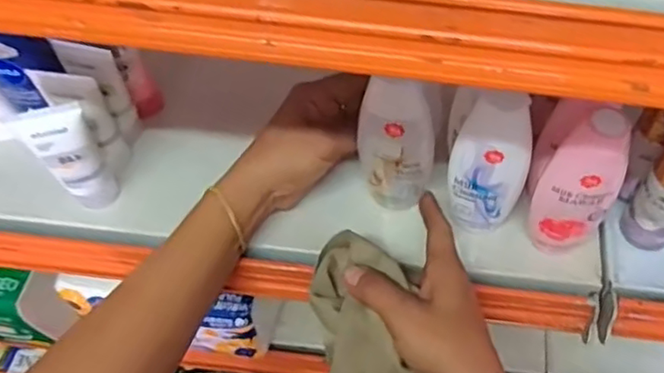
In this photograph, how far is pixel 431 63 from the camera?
0.757 feet

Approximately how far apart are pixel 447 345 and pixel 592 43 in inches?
7.75

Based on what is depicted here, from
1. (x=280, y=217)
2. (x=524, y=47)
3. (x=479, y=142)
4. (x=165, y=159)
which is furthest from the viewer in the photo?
(x=165, y=159)

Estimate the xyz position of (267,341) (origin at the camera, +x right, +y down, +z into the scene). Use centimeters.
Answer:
(-5.9, 15.1, 60.7)

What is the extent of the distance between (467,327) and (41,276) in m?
0.39

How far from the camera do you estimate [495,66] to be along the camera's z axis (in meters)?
0.23

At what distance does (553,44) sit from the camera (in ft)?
0.70

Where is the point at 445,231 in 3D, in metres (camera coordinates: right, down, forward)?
(0.078, 0.030, 0.403)

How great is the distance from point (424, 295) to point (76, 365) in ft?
0.65

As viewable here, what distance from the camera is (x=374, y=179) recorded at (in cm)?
42.3

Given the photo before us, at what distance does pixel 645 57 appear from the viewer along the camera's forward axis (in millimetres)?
209

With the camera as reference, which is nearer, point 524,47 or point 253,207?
point 524,47

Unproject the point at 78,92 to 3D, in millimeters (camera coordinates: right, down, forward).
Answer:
(-165, -63, 429)

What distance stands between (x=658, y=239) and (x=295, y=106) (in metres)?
0.28

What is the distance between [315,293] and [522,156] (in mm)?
158

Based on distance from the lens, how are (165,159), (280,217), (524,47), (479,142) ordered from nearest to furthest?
(524,47) < (479,142) < (280,217) < (165,159)

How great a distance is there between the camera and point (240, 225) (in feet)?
1.36

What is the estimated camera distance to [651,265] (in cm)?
40.5

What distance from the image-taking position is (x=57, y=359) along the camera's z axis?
0.36m

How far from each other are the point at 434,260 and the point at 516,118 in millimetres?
108

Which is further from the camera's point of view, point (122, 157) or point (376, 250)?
point (122, 157)

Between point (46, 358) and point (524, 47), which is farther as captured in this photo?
point (46, 358)

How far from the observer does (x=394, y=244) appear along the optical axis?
1.621 ft
